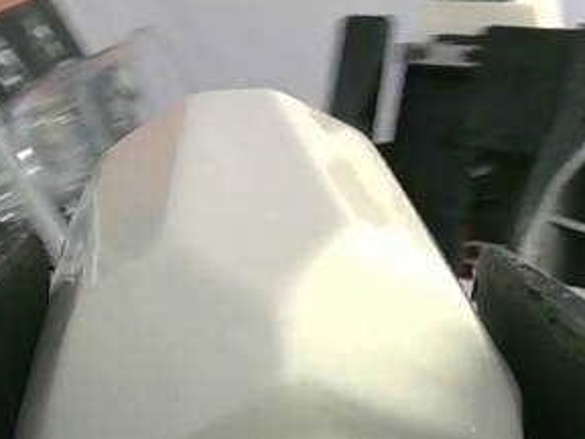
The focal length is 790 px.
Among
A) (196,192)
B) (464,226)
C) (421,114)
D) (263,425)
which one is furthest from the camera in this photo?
(421,114)

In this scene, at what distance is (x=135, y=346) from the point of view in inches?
4.06

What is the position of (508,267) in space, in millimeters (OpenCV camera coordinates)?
(38, 8, 141)

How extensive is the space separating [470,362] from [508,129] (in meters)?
0.21

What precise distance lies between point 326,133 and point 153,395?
71 mm

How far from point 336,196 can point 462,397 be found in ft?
0.12

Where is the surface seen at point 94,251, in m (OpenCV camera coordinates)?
(-0.032, 0.005, 0.127)

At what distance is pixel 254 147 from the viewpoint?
142 mm

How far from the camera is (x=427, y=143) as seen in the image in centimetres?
31.8

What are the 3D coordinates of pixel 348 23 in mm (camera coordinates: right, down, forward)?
(23, -81, 324)

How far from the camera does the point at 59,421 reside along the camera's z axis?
0.332 ft

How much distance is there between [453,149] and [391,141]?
28mm

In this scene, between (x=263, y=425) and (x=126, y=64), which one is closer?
(x=263, y=425)

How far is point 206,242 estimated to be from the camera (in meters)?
0.11

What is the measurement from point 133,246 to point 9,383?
3.0cm

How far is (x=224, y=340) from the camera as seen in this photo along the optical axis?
3.84 inches

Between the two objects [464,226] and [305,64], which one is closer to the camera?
[464,226]

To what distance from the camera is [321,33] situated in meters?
0.73

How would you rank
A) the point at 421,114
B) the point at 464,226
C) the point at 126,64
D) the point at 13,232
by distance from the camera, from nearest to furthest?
1. the point at 464,226
2. the point at 421,114
3. the point at 126,64
4. the point at 13,232

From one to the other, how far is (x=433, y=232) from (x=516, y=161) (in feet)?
0.14

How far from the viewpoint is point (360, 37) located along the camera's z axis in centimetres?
31.7

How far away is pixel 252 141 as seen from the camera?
145 mm

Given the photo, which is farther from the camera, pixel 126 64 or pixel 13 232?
pixel 13 232
